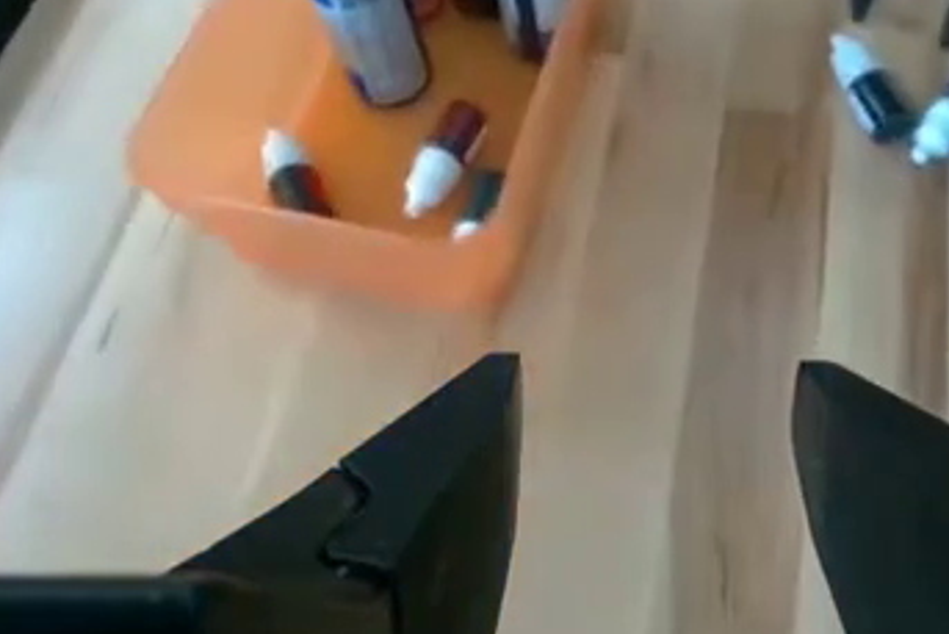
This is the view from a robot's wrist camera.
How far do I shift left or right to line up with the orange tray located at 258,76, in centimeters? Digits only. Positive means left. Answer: 14.2
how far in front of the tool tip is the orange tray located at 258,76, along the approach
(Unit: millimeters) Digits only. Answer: 255
